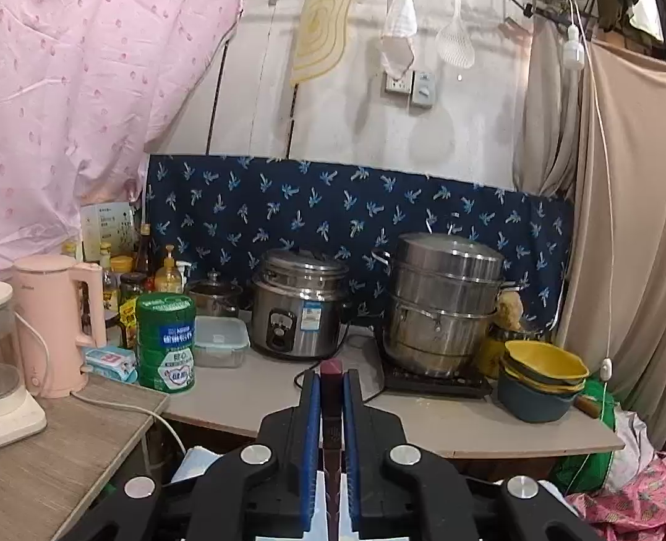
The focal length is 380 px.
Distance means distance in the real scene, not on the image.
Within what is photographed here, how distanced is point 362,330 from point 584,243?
796 millimetres

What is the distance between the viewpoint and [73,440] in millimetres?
450

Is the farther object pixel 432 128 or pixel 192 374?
pixel 432 128

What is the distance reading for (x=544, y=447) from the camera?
2.195 ft

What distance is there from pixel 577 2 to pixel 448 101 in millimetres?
694

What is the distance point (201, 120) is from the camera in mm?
1212

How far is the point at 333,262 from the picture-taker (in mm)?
1002

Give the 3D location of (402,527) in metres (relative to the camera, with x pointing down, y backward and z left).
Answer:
(0.050, -0.061, -0.014)

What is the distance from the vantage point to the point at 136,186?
112.4cm

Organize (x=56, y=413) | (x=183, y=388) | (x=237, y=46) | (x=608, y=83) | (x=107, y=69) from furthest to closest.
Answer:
(x=237, y=46) → (x=608, y=83) → (x=107, y=69) → (x=183, y=388) → (x=56, y=413)

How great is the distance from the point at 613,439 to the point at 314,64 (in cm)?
128.1

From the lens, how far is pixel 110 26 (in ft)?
2.38

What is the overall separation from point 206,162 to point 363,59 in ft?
2.10

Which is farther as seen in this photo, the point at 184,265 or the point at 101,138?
the point at 184,265

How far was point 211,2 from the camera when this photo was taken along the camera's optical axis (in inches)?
38.74

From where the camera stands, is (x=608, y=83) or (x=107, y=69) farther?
(x=608, y=83)

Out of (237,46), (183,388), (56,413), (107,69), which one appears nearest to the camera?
(56,413)

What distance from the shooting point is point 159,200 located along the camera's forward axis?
117.9 centimetres

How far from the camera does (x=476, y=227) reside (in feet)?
3.81

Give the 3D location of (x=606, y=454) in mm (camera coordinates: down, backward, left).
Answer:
(500, -755, -755)

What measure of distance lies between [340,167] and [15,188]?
89.1 cm

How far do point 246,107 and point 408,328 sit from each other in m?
0.91

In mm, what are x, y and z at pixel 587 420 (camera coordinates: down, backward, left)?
(390, -780, -673)
